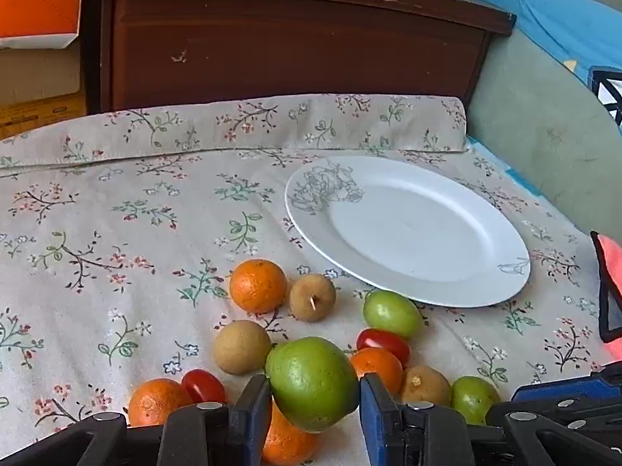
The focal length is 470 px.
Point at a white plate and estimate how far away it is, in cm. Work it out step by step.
Pixel: (394, 224)
Edge pixels: (287, 187), (529, 272)
Size in pixels = √((529 - 287)² + (272 - 187)²) = 256 px
True size ≈ 20.2 cm
Depth = focal length × true size / size in pixels = 470 × 20.2 / 256 = 37.1 cm
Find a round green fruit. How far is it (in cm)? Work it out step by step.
Pixel: (313, 381)
Edge pixels: (292, 341), (333, 423)
Size in pixels = √((333 - 292)² + (423 - 341)²) = 92 px
True size ≈ 2.9 cm
Depth = focal length × true size / size in pixels = 470 × 2.9 / 92 = 14.8 cm
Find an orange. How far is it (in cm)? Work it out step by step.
Pixel: (256, 289)
Edge pixels: (228, 286), (287, 286)
Size in pixels = 287 - 228 = 59 px
True size ≈ 3.4 cm
Depth = focal length × true size / size in pixels = 470 × 3.4 / 59 = 27.1 cm
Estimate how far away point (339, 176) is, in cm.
40.8
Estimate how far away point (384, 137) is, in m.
0.503
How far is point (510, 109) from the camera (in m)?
0.538
